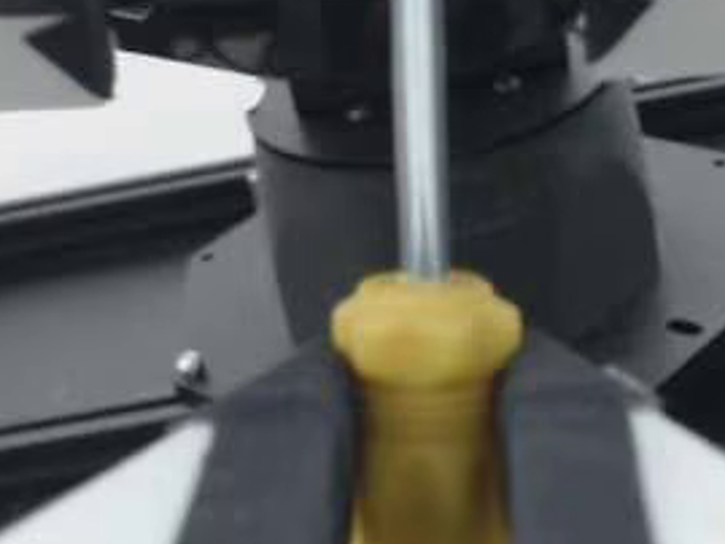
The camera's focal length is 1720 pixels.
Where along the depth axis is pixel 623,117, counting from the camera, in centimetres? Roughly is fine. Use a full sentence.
The camera sees pixel 623,117 at a depth of 55 cm.
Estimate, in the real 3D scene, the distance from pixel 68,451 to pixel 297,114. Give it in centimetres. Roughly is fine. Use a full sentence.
The 3D distance between pixel 68,451 and pixel 297,114 comes to 14 cm.
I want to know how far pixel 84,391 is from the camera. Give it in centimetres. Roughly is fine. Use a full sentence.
Relative to the camera, pixel 84,391 sits at a depth of 62 cm.
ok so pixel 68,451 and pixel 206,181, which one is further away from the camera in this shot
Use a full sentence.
In this photo, of pixel 68,451 and pixel 206,181, the more distant one is pixel 206,181.
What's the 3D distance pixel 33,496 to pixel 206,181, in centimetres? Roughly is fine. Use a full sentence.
Between pixel 33,496 and pixel 206,181, the distance is 20 cm.
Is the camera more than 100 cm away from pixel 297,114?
nope
